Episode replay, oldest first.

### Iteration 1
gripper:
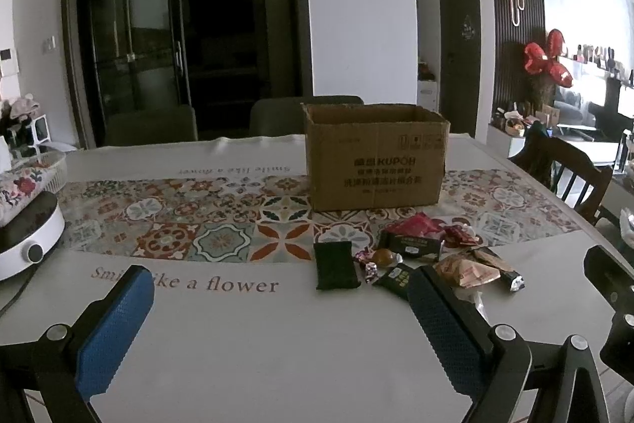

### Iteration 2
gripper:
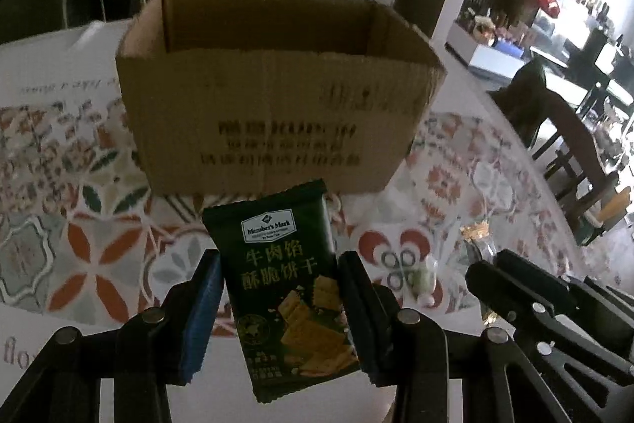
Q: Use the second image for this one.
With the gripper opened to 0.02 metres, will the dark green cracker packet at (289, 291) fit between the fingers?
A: no
